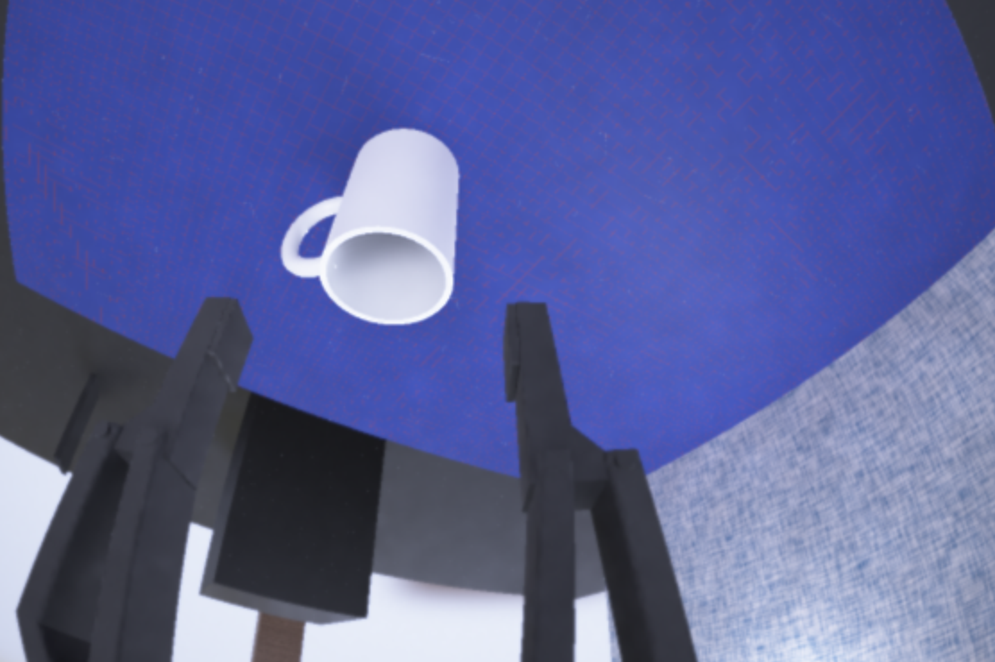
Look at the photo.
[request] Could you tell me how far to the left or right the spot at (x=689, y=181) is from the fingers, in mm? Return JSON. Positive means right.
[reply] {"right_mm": 178}
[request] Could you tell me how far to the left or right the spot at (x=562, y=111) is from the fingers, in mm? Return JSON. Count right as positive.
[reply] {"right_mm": 84}
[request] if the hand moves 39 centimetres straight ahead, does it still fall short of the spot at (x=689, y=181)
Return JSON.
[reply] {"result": false}
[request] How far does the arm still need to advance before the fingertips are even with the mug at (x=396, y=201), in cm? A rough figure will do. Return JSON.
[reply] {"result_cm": 11}
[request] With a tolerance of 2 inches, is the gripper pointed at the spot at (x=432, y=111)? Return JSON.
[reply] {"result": true}
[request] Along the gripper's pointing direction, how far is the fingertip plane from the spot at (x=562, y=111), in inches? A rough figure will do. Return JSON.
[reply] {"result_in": 7}
